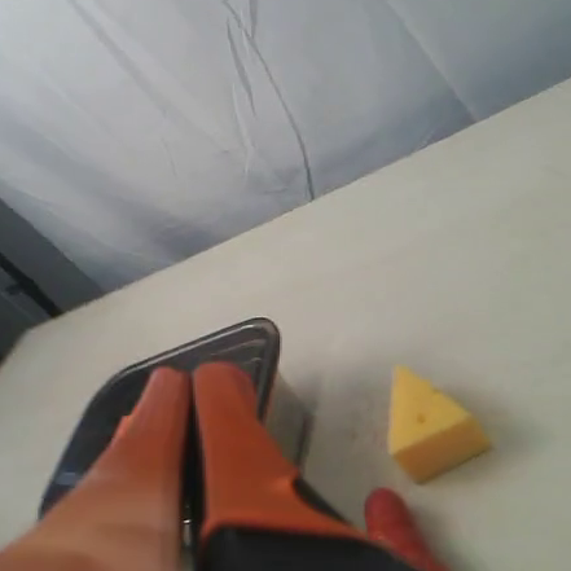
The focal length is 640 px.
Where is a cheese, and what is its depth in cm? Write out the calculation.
Position in the image: (434, 435)
Endpoints: (392, 457), (450, 399)
Size in pixels = sqrt((450 - 392)**2 + (457 - 399)**2) = 82 px
Physical size ~ 4.8 cm
Depth = focal length * physical size / size in pixels = 640 * 4.8 / 82 = 37.5 cm
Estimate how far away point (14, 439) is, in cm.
84.4
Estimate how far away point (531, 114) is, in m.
0.591
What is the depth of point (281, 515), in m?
0.071
